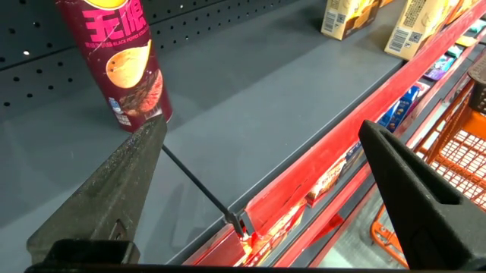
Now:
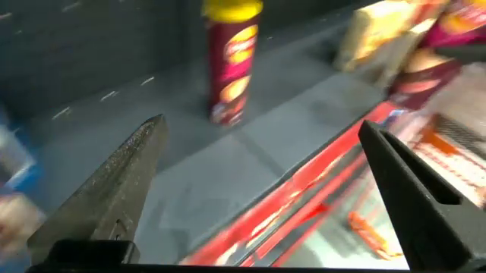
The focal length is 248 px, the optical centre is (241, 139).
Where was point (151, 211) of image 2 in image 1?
out of view
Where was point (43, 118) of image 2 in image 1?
out of view
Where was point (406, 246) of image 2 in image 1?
on the gripper
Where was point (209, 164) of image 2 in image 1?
hidden
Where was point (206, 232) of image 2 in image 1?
out of view
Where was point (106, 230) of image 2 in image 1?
on the gripper
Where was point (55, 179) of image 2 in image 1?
out of view
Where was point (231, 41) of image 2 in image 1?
out of view
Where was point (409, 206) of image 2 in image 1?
on the gripper
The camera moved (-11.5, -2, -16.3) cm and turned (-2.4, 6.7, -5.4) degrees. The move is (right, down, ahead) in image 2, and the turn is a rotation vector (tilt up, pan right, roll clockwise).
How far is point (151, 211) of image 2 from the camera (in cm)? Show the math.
Match in image 1: out of view, so can't triangulate
Estimated depth ~ 32.3 cm
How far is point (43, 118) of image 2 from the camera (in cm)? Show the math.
Match in image 1: out of view, so can't triangulate
Estimated depth ~ 38.3 cm
